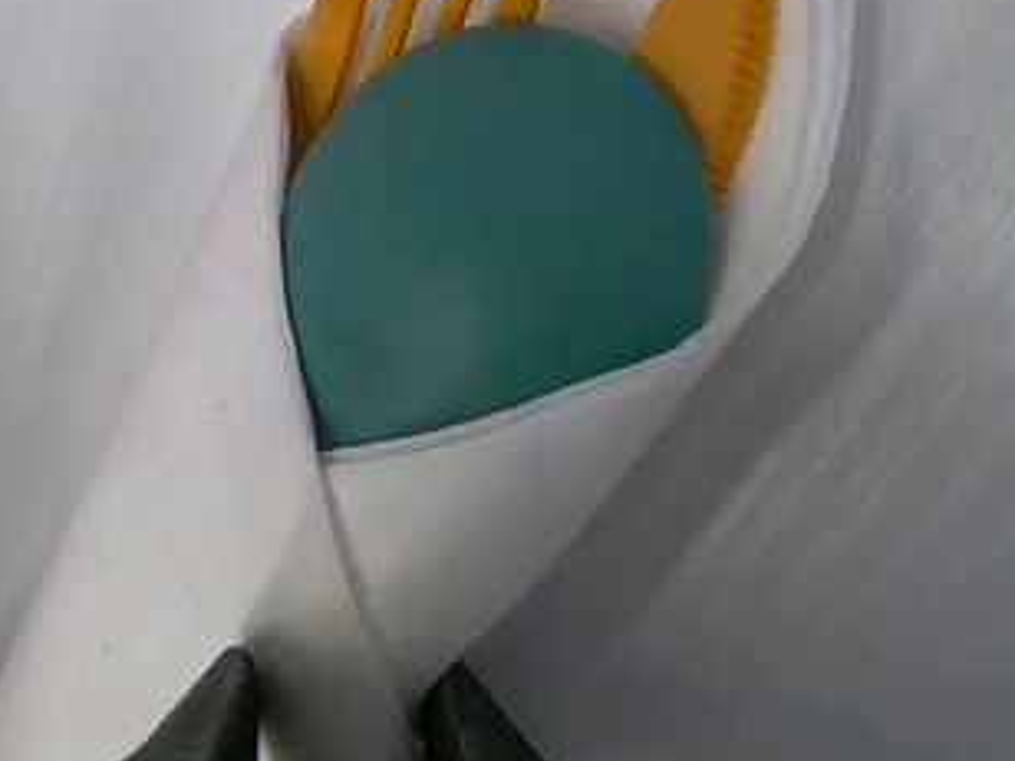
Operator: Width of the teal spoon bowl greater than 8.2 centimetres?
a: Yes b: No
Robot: b
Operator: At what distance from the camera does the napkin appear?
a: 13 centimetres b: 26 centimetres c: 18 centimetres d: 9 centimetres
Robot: a
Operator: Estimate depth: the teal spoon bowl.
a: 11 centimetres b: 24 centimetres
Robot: a
